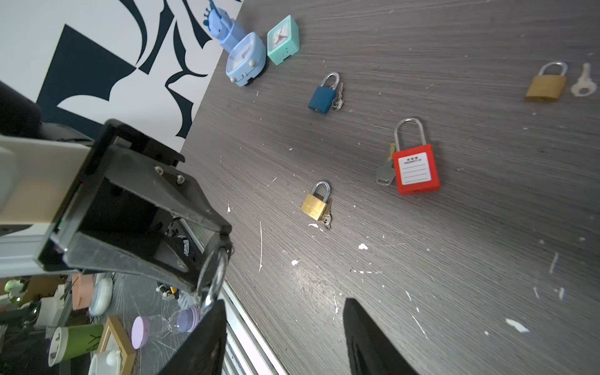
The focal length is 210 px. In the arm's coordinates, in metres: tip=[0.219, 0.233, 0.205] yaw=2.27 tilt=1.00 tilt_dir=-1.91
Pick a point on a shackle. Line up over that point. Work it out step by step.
Shackle: pixel (214, 275)
Where the gripper would land: (389, 285)
Gap right in the image ≈ -0.045 m
Gap up in the image ≈ 0.013 m
Image right, in the arm's axes = (cos(yaw), sin(yaw)) = (cos(2.27), sin(2.27)) = (-0.644, 0.765)
Image up, in the arm's axes = (-sin(yaw), cos(yaw)) = (-0.765, -0.644)
Move = gap right × image right + gap up × image up = -0.045 × (-0.644, 0.765) + 0.013 × (-0.765, -0.644) = (0.019, -0.043) m
Target = tip + move = (0.219, 0.233) + (0.019, -0.043) = (0.238, 0.190) m
Distance to move = √(0.019² + (-0.043)²) = 0.047 m
Lined up before moving (within 0.02 m)? 0.047 ≥ 0.02, so no
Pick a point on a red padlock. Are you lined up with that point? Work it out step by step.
Red padlock: pixel (416, 169)
Where the gripper would land: (389, 285)
Gap right in the image ≈ 0.051 m
Gap up in the image ≈ 0.112 m
Image right, in the arm's axes = (cos(yaw), sin(yaw)) = (cos(2.27), sin(2.27)) = (-0.644, 0.765)
Image up, in the arm's axes = (-sin(yaw), cos(yaw)) = (-0.765, -0.644)
Move = gap right × image right + gap up × image up = 0.051 × (-0.644, 0.765) + 0.112 × (-0.765, -0.644) = (-0.119, -0.033) m
Target = tip + move = (0.219, 0.233) + (-0.119, -0.033) = (0.100, 0.200) m
Distance to move = √((-0.119)² + (-0.033)²) = 0.123 m
Lined up (within 0.02 m)? 0.123 ≥ 0.02, so no
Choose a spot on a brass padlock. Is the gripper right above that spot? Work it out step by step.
Brass padlock: pixel (314, 202)
Where the gripper would land: (389, 285)
Gap right in the image ≈ -0.083 m
Gap up in the image ≈ 0.104 m
Image right, in the arm's axes = (cos(yaw), sin(yaw)) = (cos(2.27), sin(2.27)) = (-0.644, 0.765)
Image up, in the arm's axes = (-sin(yaw), cos(yaw)) = (-0.765, -0.644)
Move = gap right × image right + gap up × image up = -0.083 × (-0.644, 0.765) + 0.104 × (-0.765, -0.644) = (-0.026, -0.130) m
Target = tip + move = (0.219, 0.233) + (-0.026, -0.130) = (0.193, 0.103) m
Distance to move = √((-0.026)² + (-0.130)²) = 0.133 m
Lined up (within 0.02 m)? 0.133 ≥ 0.02, so no
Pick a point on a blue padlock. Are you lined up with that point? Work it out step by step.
Blue padlock: pixel (322, 97)
Where the gripper would land: (389, 285)
Gap right in the image ≈ -0.052 m
Gap up in the image ≈ 0.260 m
Image right, in the arm's axes = (cos(yaw), sin(yaw)) = (cos(2.27), sin(2.27)) = (-0.644, 0.765)
Image up, in the arm's axes = (-sin(yaw), cos(yaw)) = (-0.765, -0.644)
Move = gap right × image right + gap up × image up = -0.052 × (-0.644, 0.765) + 0.260 × (-0.765, -0.644) = (-0.165, -0.207) m
Target = tip + move = (0.219, 0.233) + (-0.165, -0.207) = (0.054, 0.026) m
Distance to move = √((-0.165)² + (-0.207)²) = 0.265 m
Lined up (within 0.02 m)? 0.265 ≥ 0.02, so no
